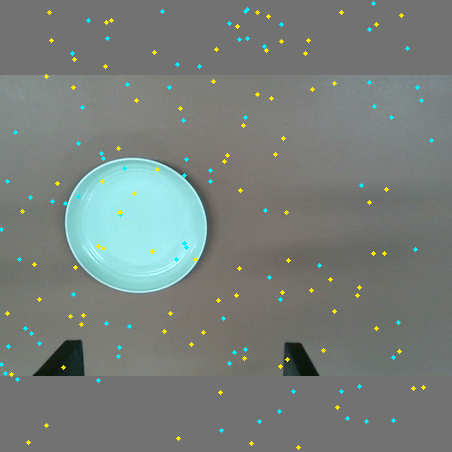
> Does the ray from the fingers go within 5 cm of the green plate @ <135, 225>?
no
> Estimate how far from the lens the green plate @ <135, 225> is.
~50.2 cm
